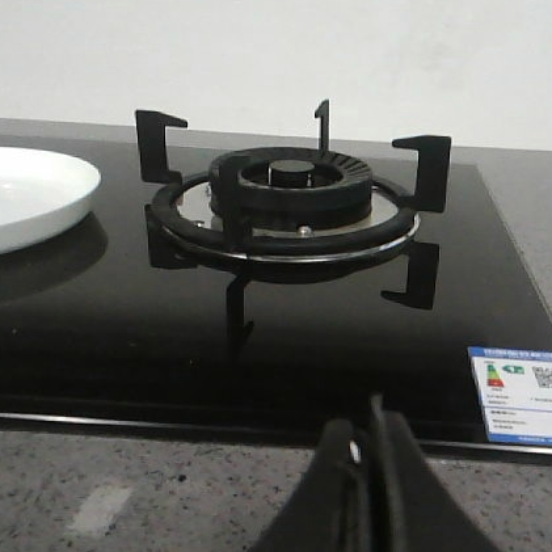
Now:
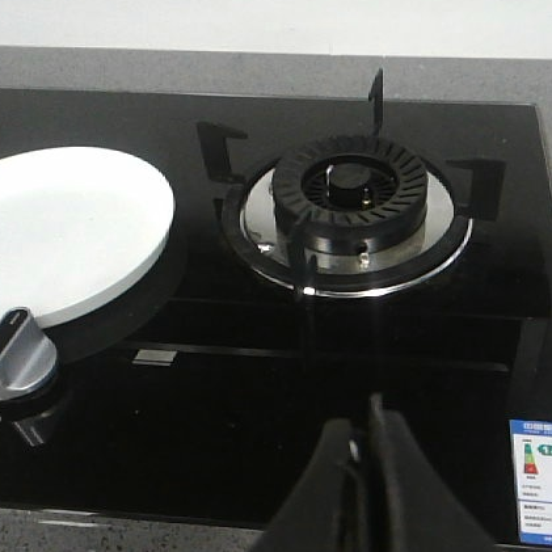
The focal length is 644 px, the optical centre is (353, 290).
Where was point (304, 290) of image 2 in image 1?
[238, 255]
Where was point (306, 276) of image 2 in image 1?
[239, 235]
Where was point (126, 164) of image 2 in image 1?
[55, 161]
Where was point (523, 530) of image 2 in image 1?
[492, 431]
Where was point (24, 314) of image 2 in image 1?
out of view
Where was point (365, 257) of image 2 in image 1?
[305, 231]
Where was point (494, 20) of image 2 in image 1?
[434, 108]
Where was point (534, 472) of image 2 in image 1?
[500, 385]
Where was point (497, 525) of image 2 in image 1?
[461, 429]
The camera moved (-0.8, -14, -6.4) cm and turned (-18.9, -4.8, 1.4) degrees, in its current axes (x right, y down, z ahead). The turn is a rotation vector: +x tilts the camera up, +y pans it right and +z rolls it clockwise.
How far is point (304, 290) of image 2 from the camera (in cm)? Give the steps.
Same point in image 1: (238, 255)
Lens distortion: small
Without the rotation = (238, 255) rotated by (18.9, 4.8, -1.4) degrees = (283, 34)
Parallax in y = 34 − 290 = -256 px
Pixels from centre = 34 − 290 = -256 px
Depth = (focal length × move down − pixels from centre × move ahead) / parallax = (644 × (-14) − (-256) × (-6.4)) / (-256) = (-9016 − 1638.4) / (-256) = -10654.4 / (-256) = 41.6 cm
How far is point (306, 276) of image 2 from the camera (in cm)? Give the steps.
Same point in image 1: (239, 235)
Lens distortion: small
Without the rotation = (239, 235) rotated by (18.9, 4.8, -1.4) degrees = (283, 11)
Parallax in y = 11 − 276 = -265 px
Pixels from centre = 11 − 290 = -279 px
Depth = (focal length × move down − pixels from centre × move ahead) / parallax = (644 × (-14) − (-279) × (-6.4)) / (-265) = (-9016 − 1785.6) / (-265) = -10801.6 / (-265) = 40.8 cm
